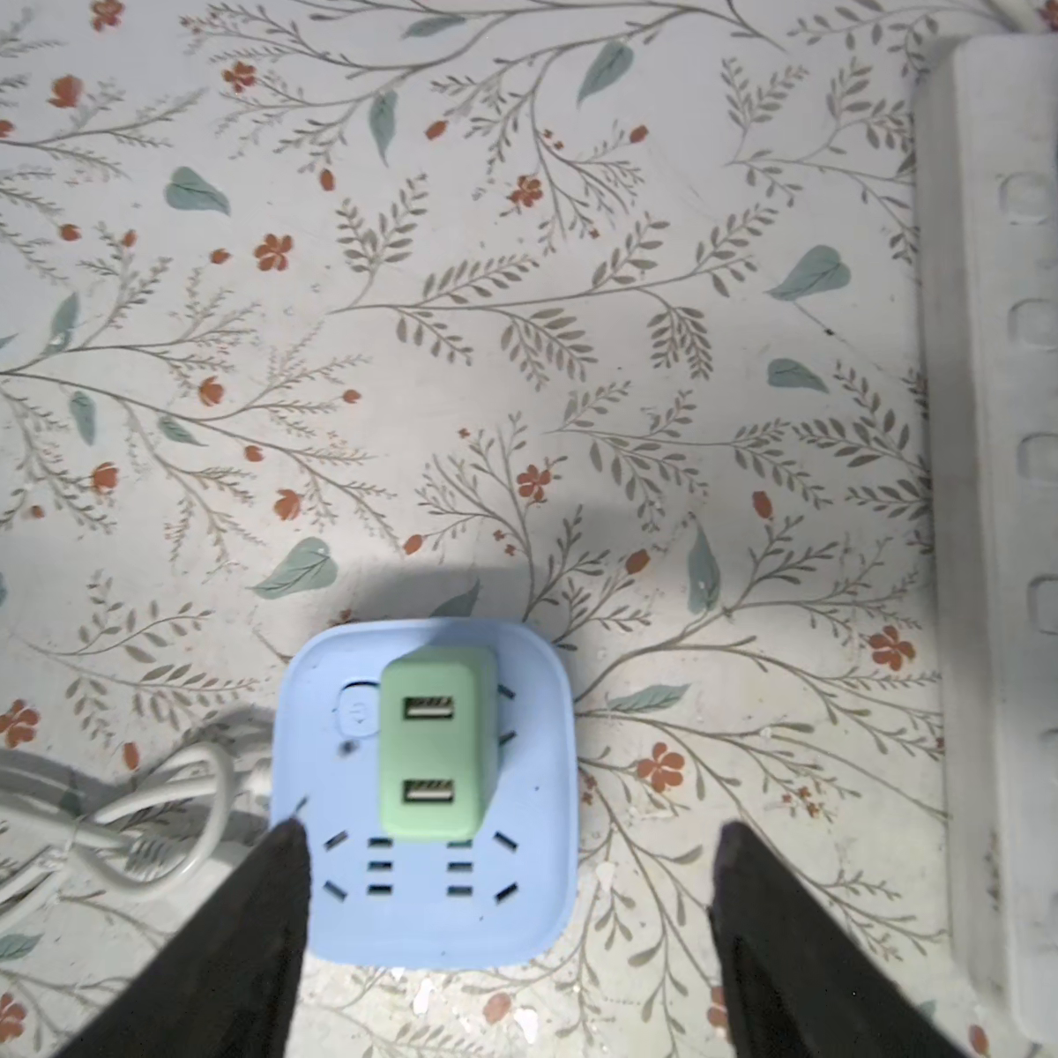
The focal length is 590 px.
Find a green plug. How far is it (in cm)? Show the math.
Location: (440, 681)
Endpoints: (379, 744), (497, 744)
Size in the image = 497 - 379 = 118 px
Actual size ≈ 2.9 cm
Distance from the camera = focal length · actual size / size in the image = 590 · 2.9 / 118 = 14.5 cm
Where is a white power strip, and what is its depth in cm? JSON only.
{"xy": [1039, 850], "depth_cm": 17.1}
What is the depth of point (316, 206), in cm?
25.0
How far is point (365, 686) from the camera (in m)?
0.192
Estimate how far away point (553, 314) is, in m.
0.236
